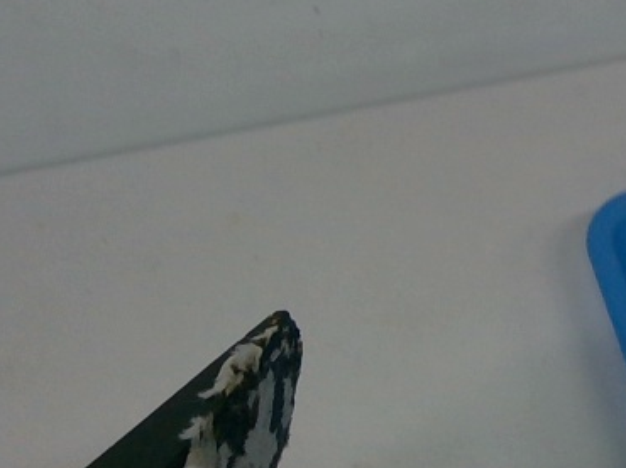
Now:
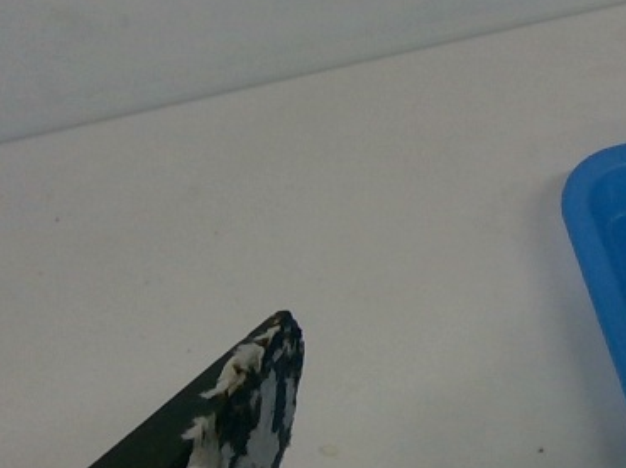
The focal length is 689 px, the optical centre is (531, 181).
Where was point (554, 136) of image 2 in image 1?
[576, 177]
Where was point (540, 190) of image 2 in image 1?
[564, 227]
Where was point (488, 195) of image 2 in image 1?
[514, 230]
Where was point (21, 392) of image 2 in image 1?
[68, 403]
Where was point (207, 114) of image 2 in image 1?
[246, 145]
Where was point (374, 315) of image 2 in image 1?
[406, 340]
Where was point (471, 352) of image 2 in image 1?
[498, 378]
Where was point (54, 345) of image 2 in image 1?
[100, 359]
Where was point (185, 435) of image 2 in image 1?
on the gripper
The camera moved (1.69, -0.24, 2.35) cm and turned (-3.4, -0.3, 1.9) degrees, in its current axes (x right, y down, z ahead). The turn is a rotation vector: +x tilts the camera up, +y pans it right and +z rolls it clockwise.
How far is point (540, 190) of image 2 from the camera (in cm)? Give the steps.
Same point in image 1: (564, 227)
Lens distortion: small
Corrected for the turn = (564, 227) rotated by (3.4, 0.3, -1.9) degrees = (568, 185)
Disparity in x = 568 - 540 = 28 px
Pixels from centre = 568 - 531 = 37 px
Depth = (focal length * move right - pixels from centre * move ahead) / disparity = (689 * 1.69 - 37 * 2.35) / 28 = (1164.41 - 86.95) / 28 = 1077.46 / 28 = 38.5 cm
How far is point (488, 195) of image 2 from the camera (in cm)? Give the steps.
Same point in image 1: (514, 230)
Lens distortion: small
Corrected for the turn = (514, 230) rotated by (3.4, 0.3, -1.9) degrees = (519, 190)
Disparity in x = 519 - 488 = 31 px
Pixels from centre = 519 - 531 = -12 px
Depth = (focal length * move right - pixels from centre * move ahead) / disparity = (689 * 1.69 - (-12) * 2.35) / 31 = (1164.41 - (-28.2)) / 31 = 1192.61 / 31 = 38.5 cm
